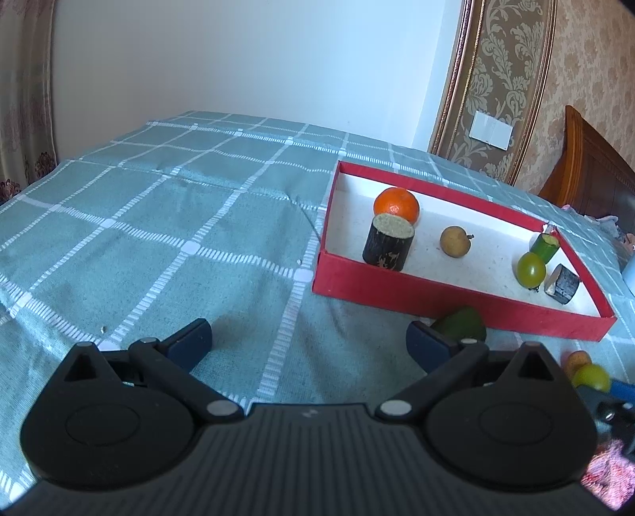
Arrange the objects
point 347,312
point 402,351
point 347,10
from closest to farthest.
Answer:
point 402,351 < point 347,312 < point 347,10

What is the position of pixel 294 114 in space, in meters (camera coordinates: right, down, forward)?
(-0.045, -0.393, 0.790)

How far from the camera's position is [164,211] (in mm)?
246

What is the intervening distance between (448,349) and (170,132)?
0.518 meters

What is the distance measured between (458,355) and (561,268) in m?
0.251

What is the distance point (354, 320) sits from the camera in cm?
18.1

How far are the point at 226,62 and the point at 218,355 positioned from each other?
811 mm

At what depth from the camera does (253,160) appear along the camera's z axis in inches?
14.75

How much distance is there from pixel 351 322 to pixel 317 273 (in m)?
0.037

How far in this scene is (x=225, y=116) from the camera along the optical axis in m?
0.583

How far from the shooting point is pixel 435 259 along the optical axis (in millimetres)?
250

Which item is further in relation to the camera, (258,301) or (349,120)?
(349,120)

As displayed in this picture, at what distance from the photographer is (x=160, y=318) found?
0.506 feet

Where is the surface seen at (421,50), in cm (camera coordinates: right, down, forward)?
(33.1, -59.3, 68.2)

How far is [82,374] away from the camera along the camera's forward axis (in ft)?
0.221

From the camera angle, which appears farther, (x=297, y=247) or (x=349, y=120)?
(x=349, y=120)

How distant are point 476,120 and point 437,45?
0.260 metres

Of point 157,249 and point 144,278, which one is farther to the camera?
point 157,249

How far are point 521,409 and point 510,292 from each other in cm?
23.3

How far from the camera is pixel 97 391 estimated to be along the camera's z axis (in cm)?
5.2

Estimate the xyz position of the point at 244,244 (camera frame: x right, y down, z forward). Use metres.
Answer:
(-0.050, -0.005, 0.226)

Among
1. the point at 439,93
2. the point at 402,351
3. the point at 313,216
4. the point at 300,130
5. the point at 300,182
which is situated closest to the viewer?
the point at 402,351

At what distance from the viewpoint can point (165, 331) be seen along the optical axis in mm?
148
